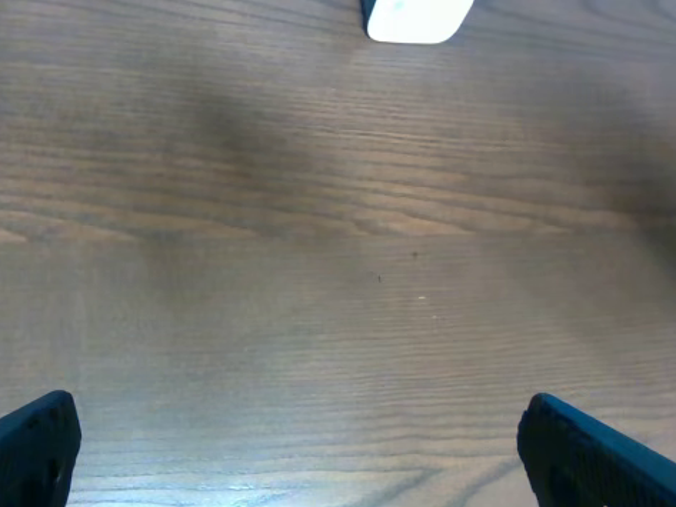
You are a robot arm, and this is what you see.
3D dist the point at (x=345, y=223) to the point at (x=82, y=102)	8.8 in
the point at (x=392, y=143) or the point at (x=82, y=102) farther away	The point at (x=392, y=143)
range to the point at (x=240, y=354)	12.8 in
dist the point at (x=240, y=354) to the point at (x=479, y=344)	7.5 in
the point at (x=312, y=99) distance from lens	15.6 in
